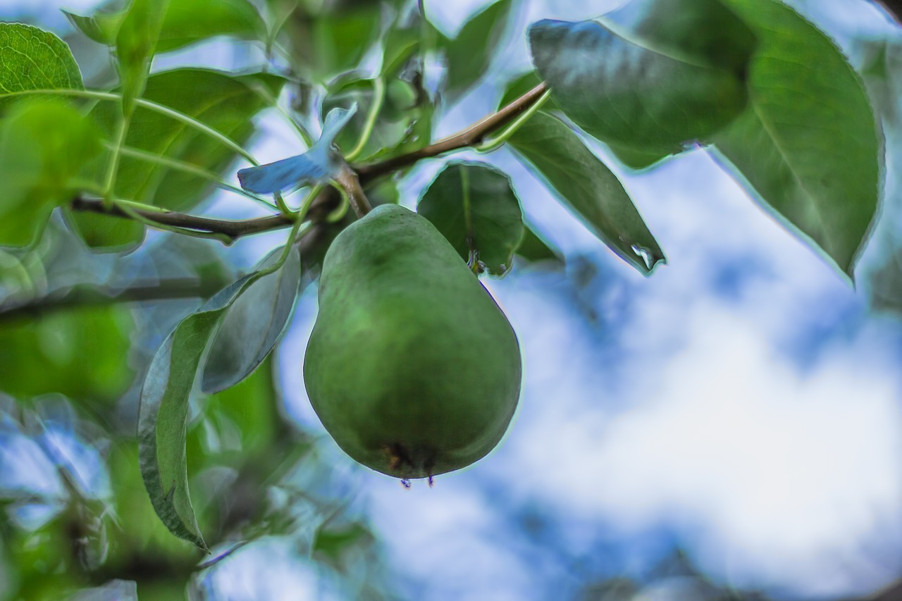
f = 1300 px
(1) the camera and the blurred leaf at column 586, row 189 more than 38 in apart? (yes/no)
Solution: No.
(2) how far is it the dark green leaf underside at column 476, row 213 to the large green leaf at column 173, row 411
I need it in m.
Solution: 0.140 m.
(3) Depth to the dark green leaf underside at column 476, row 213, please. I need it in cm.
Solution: 46.2 cm.
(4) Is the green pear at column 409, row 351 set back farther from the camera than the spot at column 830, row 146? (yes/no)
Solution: No.
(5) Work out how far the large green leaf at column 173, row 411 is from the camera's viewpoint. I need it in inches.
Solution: 14.7 in.
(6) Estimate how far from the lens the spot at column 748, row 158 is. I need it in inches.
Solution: 16.7 in.
